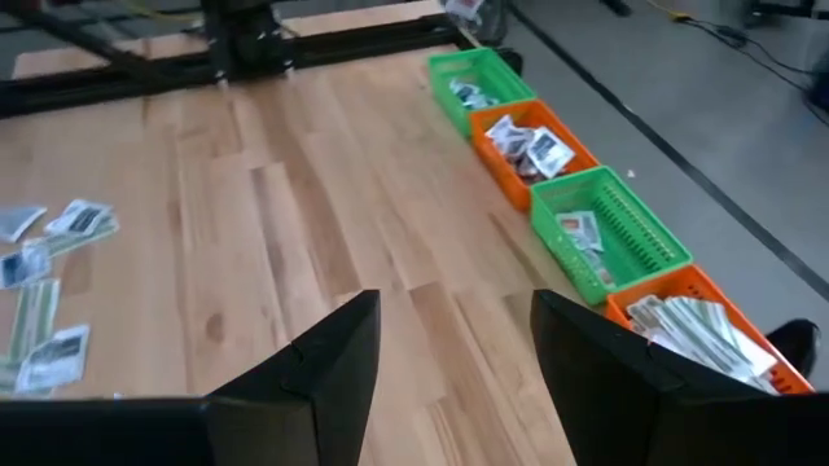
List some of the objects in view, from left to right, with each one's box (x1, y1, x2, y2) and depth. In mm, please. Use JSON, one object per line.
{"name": "small plastic packet", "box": [0, 206, 47, 243], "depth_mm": 480}
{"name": "small plastic packet", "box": [0, 241, 52, 289], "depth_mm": 448}
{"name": "green and white packet", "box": [0, 359, 53, 399], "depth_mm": 378}
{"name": "green and white packet", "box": [8, 278, 61, 361], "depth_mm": 422}
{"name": "small plastic packet", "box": [16, 325, 89, 394], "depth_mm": 385}
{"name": "green and white packet", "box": [31, 215, 119, 258], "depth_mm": 465}
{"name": "small plastic packet", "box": [45, 199, 113, 236], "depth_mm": 490}
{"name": "green plastic basket", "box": [427, 48, 536, 137], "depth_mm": 685}
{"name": "small plastic packet", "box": [449, 78, 481, 102], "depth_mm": 670}
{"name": "small plastic packet", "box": [464, 93, 490, 110], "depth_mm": 658}
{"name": "orange plastic basket", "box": [470, 100, 600, 211], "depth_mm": 596}
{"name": "small plastic packet", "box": [486, 114, 516, 142], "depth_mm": 577}
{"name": "small plastic packet", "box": [516, 157, 540, 177], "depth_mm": 529}
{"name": "small plastic packet", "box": [527, 127, 575, 179], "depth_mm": 528}
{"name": "green plastic basket", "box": [531, 167, 693, 305], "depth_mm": 480}
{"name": "small plastic packet", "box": [556, 211, 604, 252], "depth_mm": 511}
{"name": "small plastic packet", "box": [582, 247, 617, 287], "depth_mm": 476}
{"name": "orange plastic basket", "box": [606, 265, 815, 395], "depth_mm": 427}

